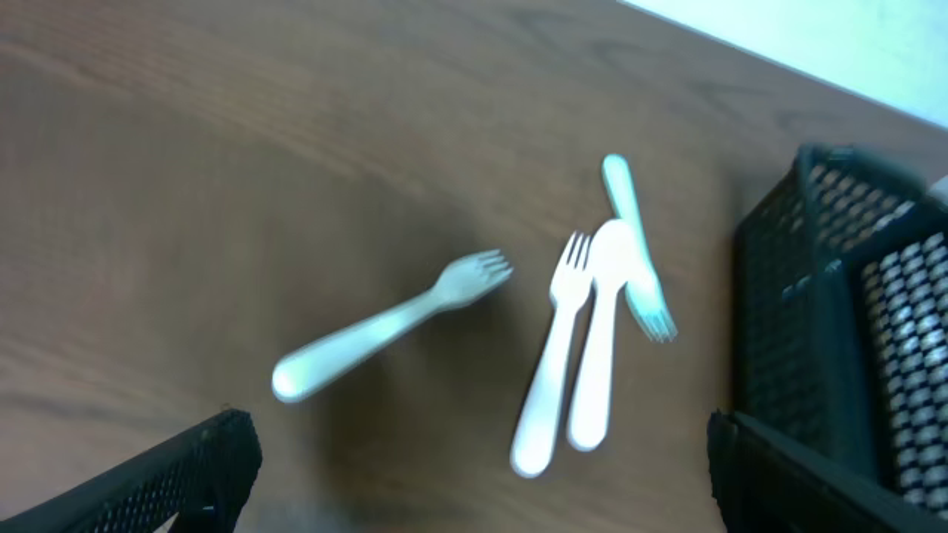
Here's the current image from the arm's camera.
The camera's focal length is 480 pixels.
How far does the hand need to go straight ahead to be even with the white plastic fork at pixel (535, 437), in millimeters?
132 millimeters.
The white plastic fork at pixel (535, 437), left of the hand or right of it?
Right.
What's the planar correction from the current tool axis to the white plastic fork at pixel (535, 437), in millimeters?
Right: 34 millimeters, down: 135 millimeters.
